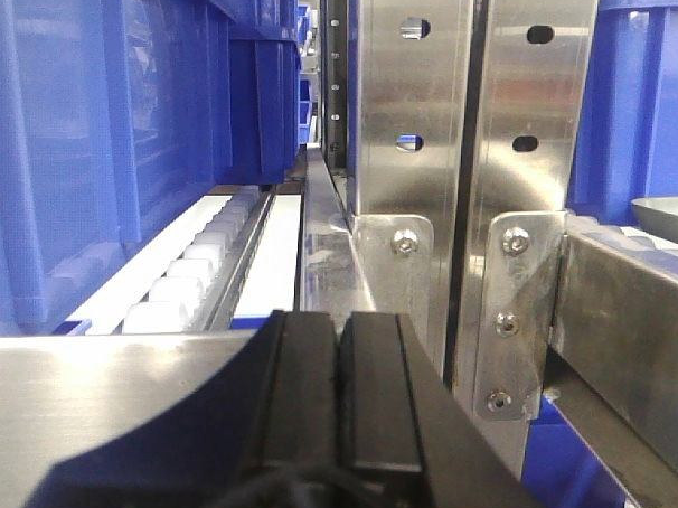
Depth-wise, which is further back, the steel ledge located at (93, 412) or the spot at pixel (457, 20)?
Answer: The spot at pixel (457, 20)
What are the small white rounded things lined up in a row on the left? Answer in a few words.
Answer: Rollers on a track
Can you tell how far the spot at pixel (395, 28) is from the camera (millimetres)?
Answer: 235 millimeters
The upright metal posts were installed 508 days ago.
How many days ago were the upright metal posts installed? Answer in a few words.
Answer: 508 days ago
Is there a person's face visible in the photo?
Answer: No, there isn't.
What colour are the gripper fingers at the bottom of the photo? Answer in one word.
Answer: Black
